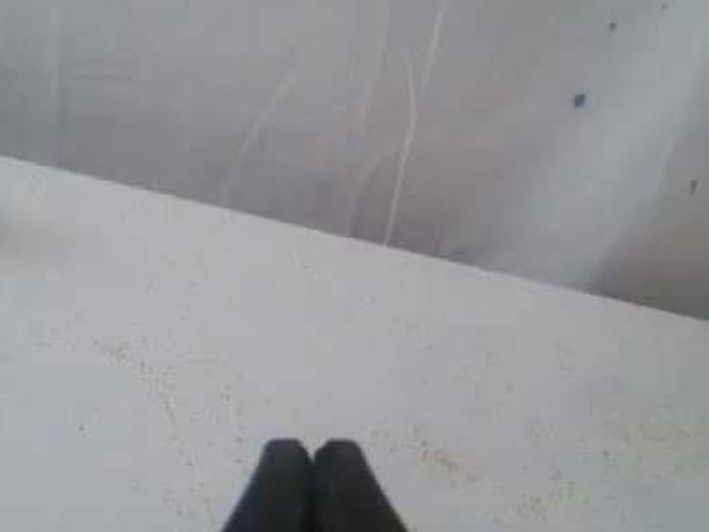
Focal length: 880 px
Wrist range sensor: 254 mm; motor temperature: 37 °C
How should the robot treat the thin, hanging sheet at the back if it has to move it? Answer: Pinch it lightly and pull slowly so it doesn't snag or tear.
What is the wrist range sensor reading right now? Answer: 254 mm
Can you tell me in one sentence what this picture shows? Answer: A dark two-fingered gripper points over a pale surface scattered with small yellowish-brown specks, with a whitish sheet hanging behind it.
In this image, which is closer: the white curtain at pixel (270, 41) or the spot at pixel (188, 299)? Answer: The spot at pixel (188, 299).
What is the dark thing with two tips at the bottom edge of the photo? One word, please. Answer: Gripper
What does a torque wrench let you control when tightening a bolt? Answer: How much turning force is applied
